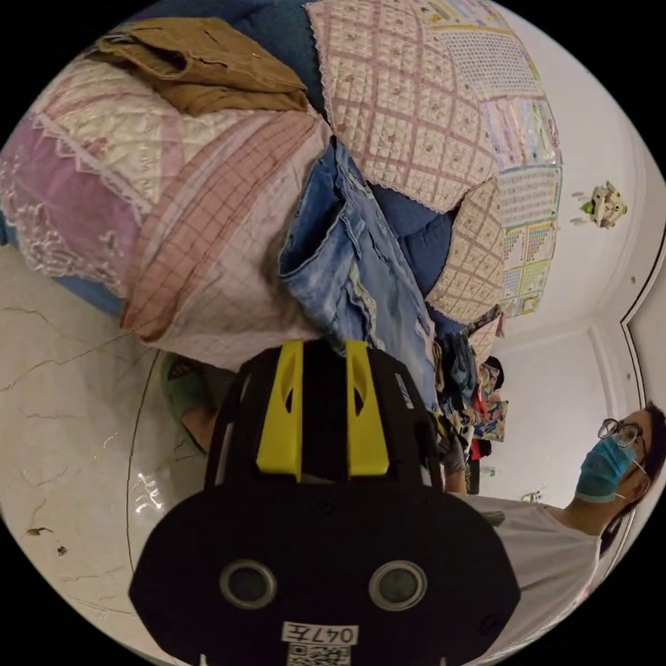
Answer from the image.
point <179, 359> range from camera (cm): 64.2
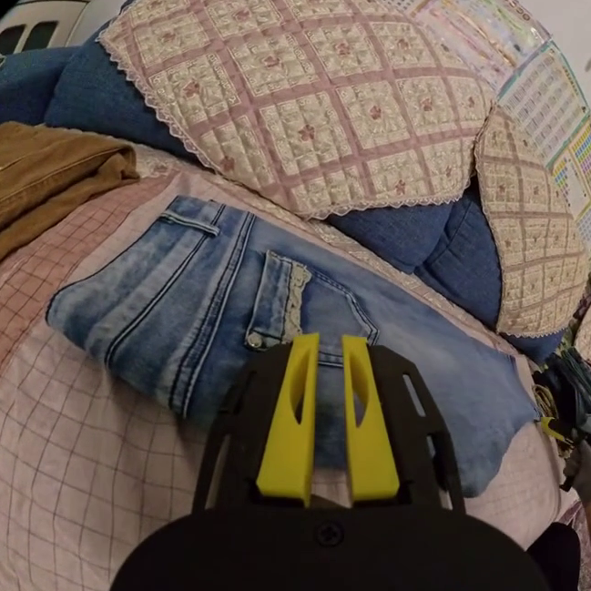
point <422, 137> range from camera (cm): 57.9
